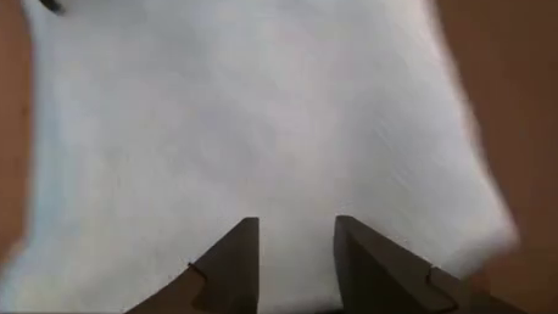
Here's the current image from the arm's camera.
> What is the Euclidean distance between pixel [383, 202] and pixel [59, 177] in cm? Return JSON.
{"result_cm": 12.8}
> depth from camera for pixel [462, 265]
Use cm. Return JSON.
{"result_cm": 11.4}
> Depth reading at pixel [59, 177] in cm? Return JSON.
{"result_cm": 15.8}
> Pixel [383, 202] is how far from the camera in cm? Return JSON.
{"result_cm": 12.4}
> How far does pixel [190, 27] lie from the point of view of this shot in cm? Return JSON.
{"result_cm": 16.1}
